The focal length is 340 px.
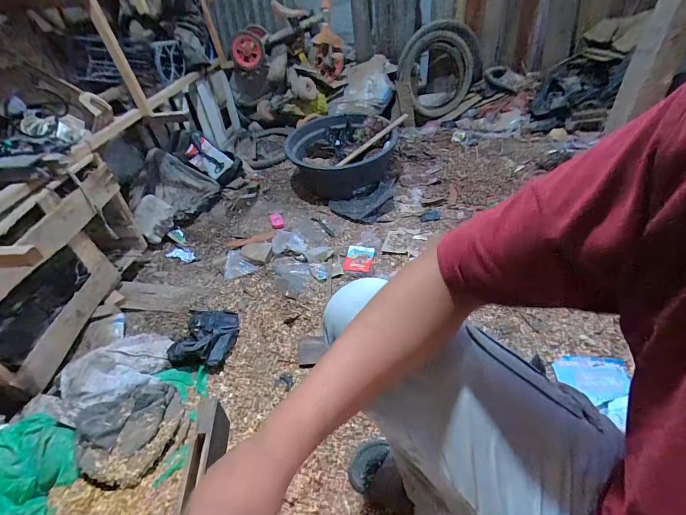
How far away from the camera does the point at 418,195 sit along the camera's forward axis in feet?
5.22

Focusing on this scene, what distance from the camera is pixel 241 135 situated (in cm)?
225.4

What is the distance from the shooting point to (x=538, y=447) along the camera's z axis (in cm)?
37.2

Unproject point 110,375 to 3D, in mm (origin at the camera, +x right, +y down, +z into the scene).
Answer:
(-535, 270, 786)

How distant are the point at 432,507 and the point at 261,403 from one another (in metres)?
0.42

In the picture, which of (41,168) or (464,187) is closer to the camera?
(41,168)

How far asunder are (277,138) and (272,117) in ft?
0.47

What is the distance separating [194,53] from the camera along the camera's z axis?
1.82m

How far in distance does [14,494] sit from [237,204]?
4.268 ft

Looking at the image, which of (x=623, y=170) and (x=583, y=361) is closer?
(x=623, y=170)

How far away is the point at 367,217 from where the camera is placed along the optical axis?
58.71 inches

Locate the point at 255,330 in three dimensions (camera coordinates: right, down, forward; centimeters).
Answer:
(-26.6, 22.1, 104.3)

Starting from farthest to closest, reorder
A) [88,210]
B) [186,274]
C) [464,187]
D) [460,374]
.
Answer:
[464,187]
[186,274]
[88,210]
[460,374]

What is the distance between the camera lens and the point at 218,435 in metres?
0.53

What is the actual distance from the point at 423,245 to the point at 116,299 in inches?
42.07

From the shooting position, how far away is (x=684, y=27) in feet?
3.50

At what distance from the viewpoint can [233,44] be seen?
192.0 cm

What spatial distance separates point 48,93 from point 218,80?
3.724 feet

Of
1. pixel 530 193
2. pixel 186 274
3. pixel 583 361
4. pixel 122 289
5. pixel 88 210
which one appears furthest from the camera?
pixel 186 274

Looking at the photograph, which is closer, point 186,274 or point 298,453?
point 298,453

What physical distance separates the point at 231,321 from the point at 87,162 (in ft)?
2.10

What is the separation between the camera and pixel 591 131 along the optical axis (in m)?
2.05

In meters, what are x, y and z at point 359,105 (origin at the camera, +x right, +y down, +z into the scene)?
(0.117, -1.065, 2.407)
